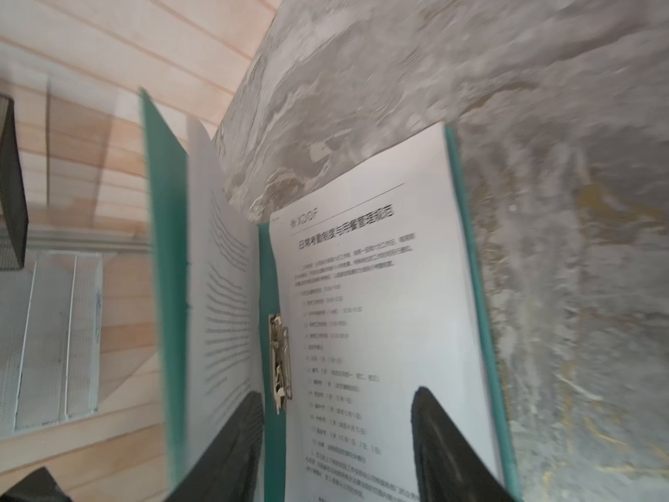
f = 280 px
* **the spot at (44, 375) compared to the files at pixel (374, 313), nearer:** files at pixel (374, 313)
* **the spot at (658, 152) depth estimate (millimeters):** 119
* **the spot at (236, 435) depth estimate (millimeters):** 74
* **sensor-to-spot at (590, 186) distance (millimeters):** 134
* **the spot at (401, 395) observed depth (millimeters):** 200
